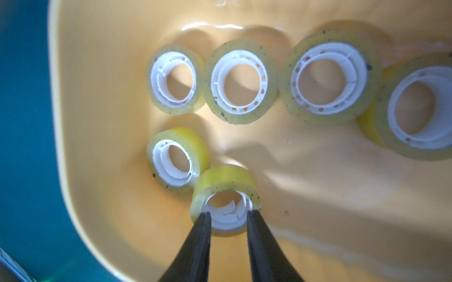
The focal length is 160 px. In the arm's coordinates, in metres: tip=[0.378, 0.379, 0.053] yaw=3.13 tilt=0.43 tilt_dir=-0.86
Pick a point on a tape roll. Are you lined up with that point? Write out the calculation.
Tape roll: pixel (346, 47)
Going straight down, the gripper lands at: (228, 220)
Error right in the image ≈ 0.056 m
Error up in the image ≈ 0.093 m
Image right, in the arm's axes = (cos(yaw), sin(yaw)) = (cos(3.13), sin(3.13)) = (-1.000, 0.012)
Image up, in the arm's axes = (-sin(yaw), cos(yaw)) = (-0.012, -1.000)
Move = error right * image right + error up * image up = 0.056 * (-1.000, 0.012) + 0.093 * (-0.012, -1.000) = (-0.057, -0.092) m
Target = tip + move = (0.378, 0.379) + (-0.057, -0.092) = (0.321, 0.287) m
Distance to move = sqrt((-0.057)^2 + (-0.092)^2) = 0.108 m
Lined up (within 0.02 m)? 0.108 >= 0.02, so no
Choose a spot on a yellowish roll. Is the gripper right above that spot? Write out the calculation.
Yellowish roll: pixel (226, 177)
Going straight down, the gripper lands at: (228, 220)
Error right in the image ≈ 0.000 m
Error up in the image ≈ 0.028 m
Image right, in the arm's axes = (cos(yaw), sin(yaw)) = (cos(3.13), sin(3.13)) = (-1.000, 0.012)
Image up, in the arm's axes = (-sin(yaw), cos(yaw)) = (-0.012, -1.000)
Move = error right * image right + error up * image up = 0.000 * (-1.000, 0.012) + 0.028 * (-0.012, -1.000) = (0.000, -0.028) m
Target = tip + move = (0.378, 0.379) + (0.000, -0.028) = (0.378, 0.351) m
Distance to move = sqrt(0.000^2 + (-0.028)^2) = 0.028 m
Lined up (within 0.02 m)? 0.028 >= 0.02, so no
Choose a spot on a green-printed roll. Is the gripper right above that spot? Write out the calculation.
Green-printed roll: pixel (240, 51)
Going straight down, the gripper lands at: (228, 220)
Error right in the image ≈ 0.005 m
Error up in the image ≈ 0.095 m
Image right, in the arm's axes = (cos(yaw), sin(yaw)) = (cos(3.13), sin(3.13)) = (-1.000, 0.012)
Image up, in the arm's axes = (-sin(yaw), cos(yaw)) = (-0.012, -1.000)
Move = error right * image right + error up * image up = 0.005 * (-1.000, 0.012) + 0.095 * (-0.012, -1.000) = (-0.006, -0.095) m
Target = tip + move = (0.378, 0.379) + (-0.006, -0.095) = (0.372, 0.284) m
Distance to move = sqrt((-0.006)^2 + (-0.095)^2) = 0.095 m
Lined up (within 0.02 m)? 0.095 >= 0.02, so no
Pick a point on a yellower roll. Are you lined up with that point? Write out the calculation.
Yellower roll: pixel (412, 145)
Going straight down, the gripper lands at: (228, 220)
Error right in the image ≈ 0.089 m
Error up in the image ≈ 0.049 m
Image right, in the arm's axes = (cos(yaw), sin(yaw)) = (cos(3.13), sin(3.13)) = (-1.000, 0.012)
Image up, in the arm's axes = (-sin(yaw), cos(yaw)) = (-0.012, -1.000)
Move = error right * image right + error up * image up = 0.089 * (-1.000, 0.012) + 0.049 * (-0.012, -1.000) = (-0.090, -0.048) m
Target = tip + move = (0.378, 0.379) + (-0.090, -0.048) = (0.288, 0.331) m
Distance to move = sqrt((-0.090)^2 + (-0.048)^2) = 0.102 m
Lined up (within 0.02 m)? 0.102 >= 0.02, so no
